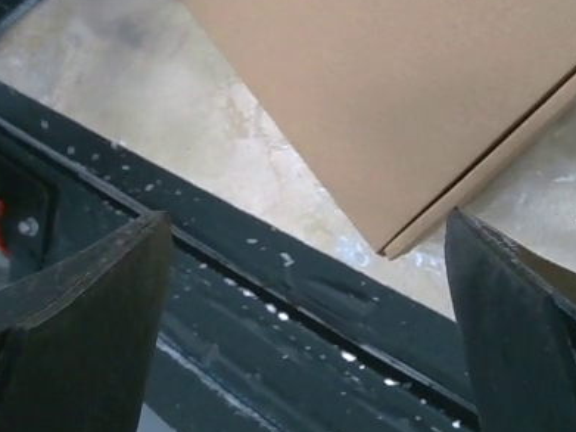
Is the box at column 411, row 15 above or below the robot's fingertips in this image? The box at column 411, row 15 appears above the robot's fingertips in the image.
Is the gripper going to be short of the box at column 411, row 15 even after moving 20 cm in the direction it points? no
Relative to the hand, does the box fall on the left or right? I'm going with right.
